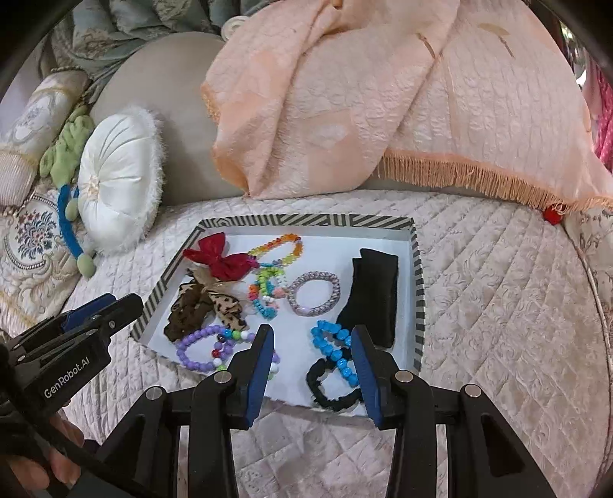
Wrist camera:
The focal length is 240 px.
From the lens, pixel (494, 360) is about 16.8 cm away.
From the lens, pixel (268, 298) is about 26.1 cm away.
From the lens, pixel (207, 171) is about 48.2 cm away.
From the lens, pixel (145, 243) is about 44.8 cm away.
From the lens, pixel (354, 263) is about 24.5 cm away.
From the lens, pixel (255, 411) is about 7.1 cm away.
